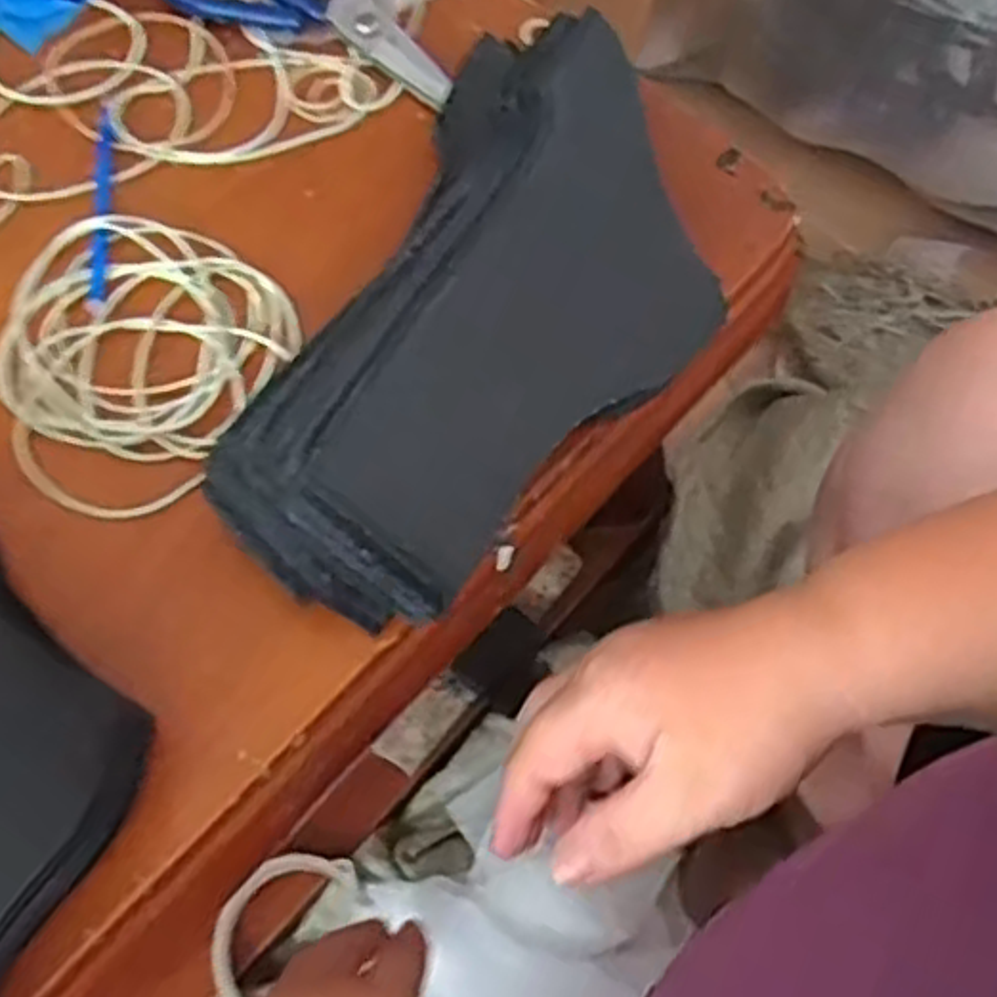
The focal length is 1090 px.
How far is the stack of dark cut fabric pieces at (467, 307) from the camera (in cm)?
39.1
